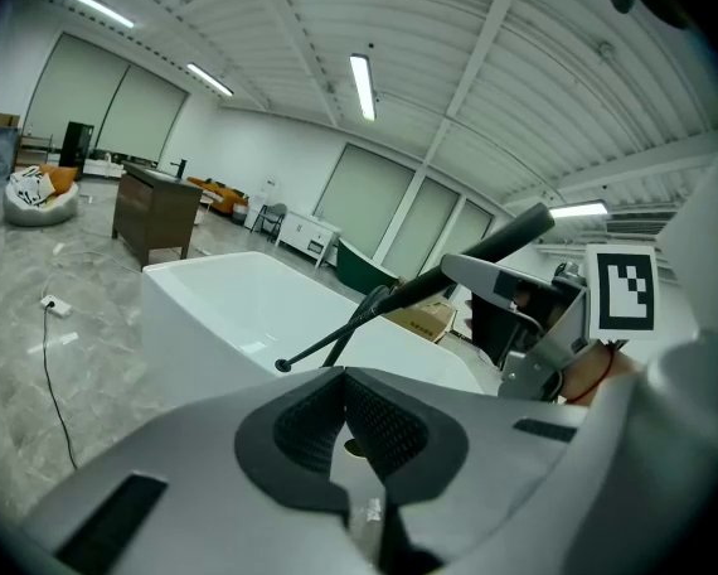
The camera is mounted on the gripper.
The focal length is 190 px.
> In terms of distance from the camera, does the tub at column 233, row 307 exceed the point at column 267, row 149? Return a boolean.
false
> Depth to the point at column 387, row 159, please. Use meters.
3.547 m
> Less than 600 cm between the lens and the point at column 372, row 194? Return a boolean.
true
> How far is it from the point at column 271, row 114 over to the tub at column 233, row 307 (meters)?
5.238 m
